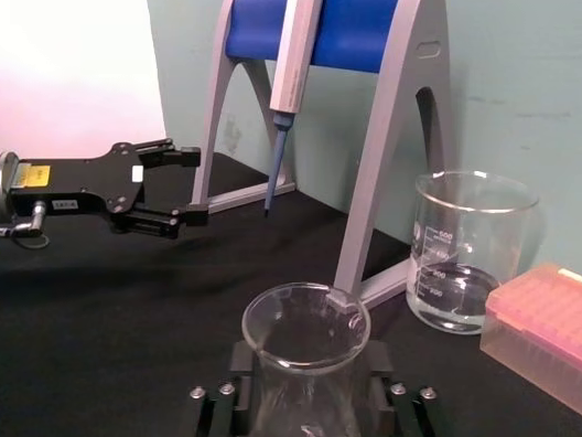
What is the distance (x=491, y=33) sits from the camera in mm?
370

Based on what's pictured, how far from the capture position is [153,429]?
283mm

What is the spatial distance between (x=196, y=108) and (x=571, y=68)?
0.71 meters

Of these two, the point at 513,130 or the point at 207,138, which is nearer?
the point at 513,130

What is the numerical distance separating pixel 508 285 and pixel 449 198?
95 mm

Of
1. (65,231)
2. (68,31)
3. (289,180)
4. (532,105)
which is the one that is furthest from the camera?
(68,31)

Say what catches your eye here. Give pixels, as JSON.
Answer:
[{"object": "flask", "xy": [304, 364]}]

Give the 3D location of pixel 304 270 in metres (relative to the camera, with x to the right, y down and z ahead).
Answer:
(0.015, 0.055, 0.460)

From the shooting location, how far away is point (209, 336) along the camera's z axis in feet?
1.20

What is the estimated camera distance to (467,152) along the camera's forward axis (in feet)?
1.37

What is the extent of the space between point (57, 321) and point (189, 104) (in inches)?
25.04

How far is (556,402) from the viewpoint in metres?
0.30

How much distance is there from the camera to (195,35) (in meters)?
0.81

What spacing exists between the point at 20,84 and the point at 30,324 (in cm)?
71.4

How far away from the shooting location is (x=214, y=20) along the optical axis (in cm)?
74.7

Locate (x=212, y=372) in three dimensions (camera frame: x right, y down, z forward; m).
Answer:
(-0.060, 0.117, 0.329)

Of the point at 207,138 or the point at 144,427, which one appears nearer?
the point at 144,427

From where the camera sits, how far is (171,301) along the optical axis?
409 mm
